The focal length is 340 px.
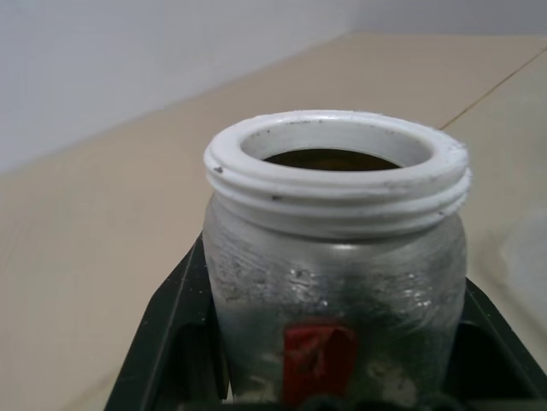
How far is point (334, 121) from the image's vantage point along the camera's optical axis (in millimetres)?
68

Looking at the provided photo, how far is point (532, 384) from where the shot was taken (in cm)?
5.4

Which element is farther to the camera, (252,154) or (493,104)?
(493,104)

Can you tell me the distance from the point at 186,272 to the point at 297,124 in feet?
0.123

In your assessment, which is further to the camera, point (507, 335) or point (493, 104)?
point (493, 104)

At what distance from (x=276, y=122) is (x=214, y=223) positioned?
0.024m

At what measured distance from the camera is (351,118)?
0.067m

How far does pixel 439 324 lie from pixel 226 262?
38 millimetres

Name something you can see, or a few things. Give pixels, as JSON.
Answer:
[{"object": "small clear red-marked jar", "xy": [334, 283]}]

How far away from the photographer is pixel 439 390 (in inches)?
2.53

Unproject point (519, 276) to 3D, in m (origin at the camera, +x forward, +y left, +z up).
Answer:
(0.162, -0.120, -0.034)

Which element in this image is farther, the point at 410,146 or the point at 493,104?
the point at 493,104

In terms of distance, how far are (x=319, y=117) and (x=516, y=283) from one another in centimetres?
15.0

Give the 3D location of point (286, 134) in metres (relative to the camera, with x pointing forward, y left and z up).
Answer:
(0.069, -0.003, 0.015)

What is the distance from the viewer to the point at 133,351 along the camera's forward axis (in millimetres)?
55

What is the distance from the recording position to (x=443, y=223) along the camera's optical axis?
0.186 ft

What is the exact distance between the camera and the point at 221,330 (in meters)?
0.062

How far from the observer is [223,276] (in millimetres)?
58
